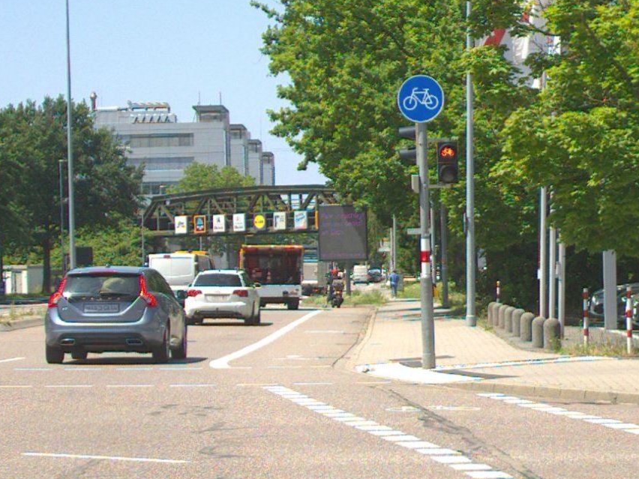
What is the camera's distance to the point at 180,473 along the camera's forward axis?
55.8 feet

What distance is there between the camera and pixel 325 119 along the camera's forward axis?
7751 cm

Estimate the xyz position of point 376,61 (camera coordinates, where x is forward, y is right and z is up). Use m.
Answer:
(63.33, 1.40, 4.34)

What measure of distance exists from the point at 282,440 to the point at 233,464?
2286mm

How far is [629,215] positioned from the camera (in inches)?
1300

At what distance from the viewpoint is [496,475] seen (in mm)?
16395

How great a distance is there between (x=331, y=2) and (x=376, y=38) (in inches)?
62.2

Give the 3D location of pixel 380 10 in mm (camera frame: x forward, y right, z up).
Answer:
(65905, 1563, 5820)

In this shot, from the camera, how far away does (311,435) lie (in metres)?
20.7

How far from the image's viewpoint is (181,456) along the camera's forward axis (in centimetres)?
1839

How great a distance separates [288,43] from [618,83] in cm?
4631

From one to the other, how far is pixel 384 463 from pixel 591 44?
752 inches

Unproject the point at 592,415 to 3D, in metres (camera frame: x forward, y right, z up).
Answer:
(22.55, 2.40, -1.54)

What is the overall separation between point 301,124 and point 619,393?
52.1m

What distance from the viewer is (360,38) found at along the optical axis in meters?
65.7

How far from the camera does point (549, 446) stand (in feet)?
61.5

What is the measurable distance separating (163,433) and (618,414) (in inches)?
176

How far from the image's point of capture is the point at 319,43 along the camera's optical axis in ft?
259
